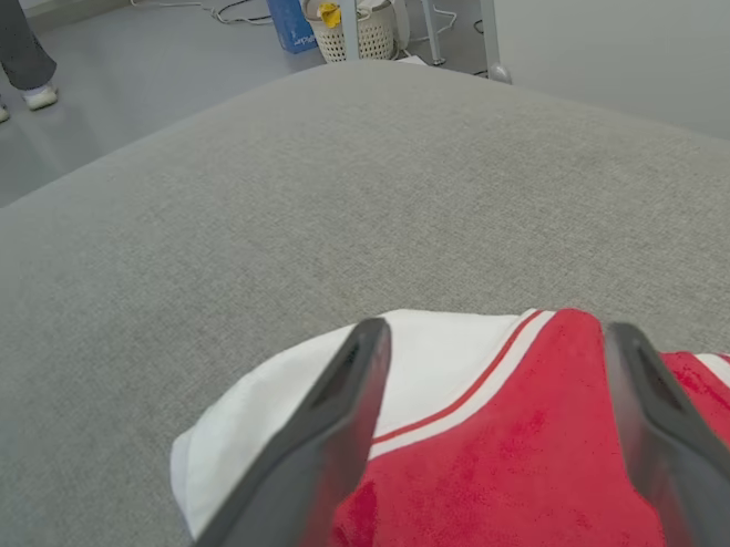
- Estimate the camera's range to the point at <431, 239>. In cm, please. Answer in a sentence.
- From the look of it, the point at <431, 239> is 27.5 cm from the camera.
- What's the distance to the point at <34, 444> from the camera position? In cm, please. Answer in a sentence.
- The distance between the camera and the point at <34, 444> comes out to 25.6 cm.
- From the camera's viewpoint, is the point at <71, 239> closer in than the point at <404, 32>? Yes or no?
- yes
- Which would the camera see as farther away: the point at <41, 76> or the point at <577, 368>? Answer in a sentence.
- Of the point at <41, 76> and the point at <577, 368>, the more distant from the viewpoint is the point at <41, 76>.
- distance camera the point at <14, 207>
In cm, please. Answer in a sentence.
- The picture puts the point at <14, 207> at a depth of 45.1 cm.
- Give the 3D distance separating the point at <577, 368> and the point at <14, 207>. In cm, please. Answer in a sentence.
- A string stretched from the point at <577, 368> to the point at <14, 207> would measure 43.0 cm.
